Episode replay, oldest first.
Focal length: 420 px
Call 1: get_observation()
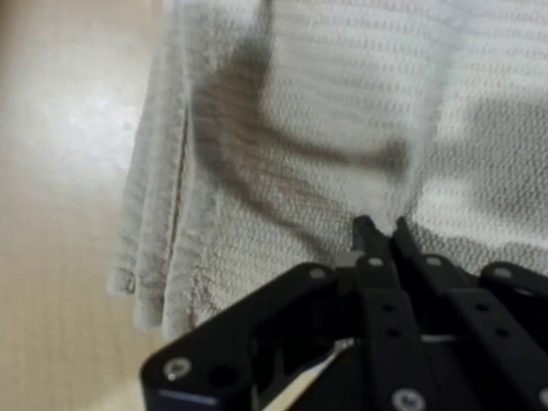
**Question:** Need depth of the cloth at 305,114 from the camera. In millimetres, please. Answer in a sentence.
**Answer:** The distance between the lens and the cloth at 305,114 is 163 millimetres.

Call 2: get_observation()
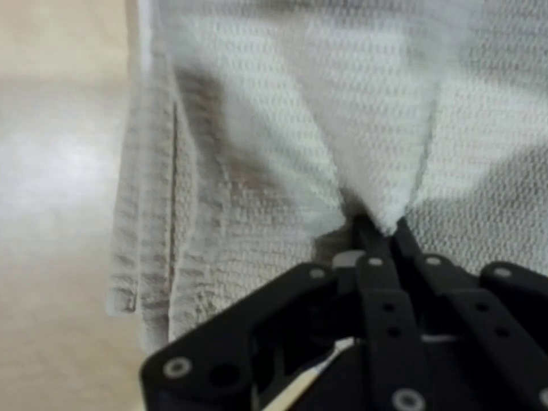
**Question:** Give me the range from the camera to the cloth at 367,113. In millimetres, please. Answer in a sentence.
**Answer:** By my estimate, the cloth at 367,113 is 140 millimetres from the camera.

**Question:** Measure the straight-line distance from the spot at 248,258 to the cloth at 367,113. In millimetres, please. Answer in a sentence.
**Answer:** The spot at 248,258 and the cloth at 367,113 sit about 71 millimetres from each other.

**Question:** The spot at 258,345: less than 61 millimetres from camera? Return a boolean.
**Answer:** False

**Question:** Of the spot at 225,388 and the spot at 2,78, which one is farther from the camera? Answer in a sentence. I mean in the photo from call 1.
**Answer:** Between the spot at 2,78 and the spot at 225,388, the greater distance from the camera belongs to the spot at 2,78.

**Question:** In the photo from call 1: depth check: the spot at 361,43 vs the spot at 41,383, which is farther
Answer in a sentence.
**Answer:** Comparing how far the spot at 361,43 and the spot at 41,383 are from the camera, the farther is the spot at 41,383.

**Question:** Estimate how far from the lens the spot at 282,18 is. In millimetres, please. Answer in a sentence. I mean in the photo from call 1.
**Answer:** Seen from the camera, the spot at 282,18 lies at a depth of 158 millimetres.

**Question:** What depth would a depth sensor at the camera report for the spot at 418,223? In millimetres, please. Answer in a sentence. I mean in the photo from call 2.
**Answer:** The camera is separated from the spot at 418,223 by 159 millimetres.

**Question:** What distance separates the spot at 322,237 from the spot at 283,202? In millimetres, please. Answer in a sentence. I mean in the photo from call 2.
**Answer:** The spot at 283,202 lies at a distance from the spot at 322,237 of about 21 millimetres.

